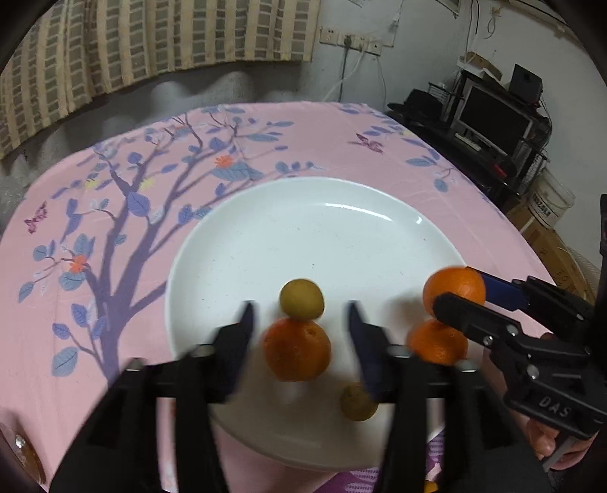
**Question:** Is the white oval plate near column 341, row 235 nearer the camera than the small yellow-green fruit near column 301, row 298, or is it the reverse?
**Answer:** It's the small yellow-green fruit.

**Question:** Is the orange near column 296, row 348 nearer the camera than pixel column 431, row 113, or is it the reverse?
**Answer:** It's the orange near column 296, row 348.

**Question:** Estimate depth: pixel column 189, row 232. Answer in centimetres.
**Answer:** Its depth is about 21.9 centimetres.

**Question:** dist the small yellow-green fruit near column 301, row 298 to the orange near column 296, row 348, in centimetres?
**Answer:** Around 3.0 centimetres.

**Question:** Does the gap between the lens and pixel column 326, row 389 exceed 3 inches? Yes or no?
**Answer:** yes

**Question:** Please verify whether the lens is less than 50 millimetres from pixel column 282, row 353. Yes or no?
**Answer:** no

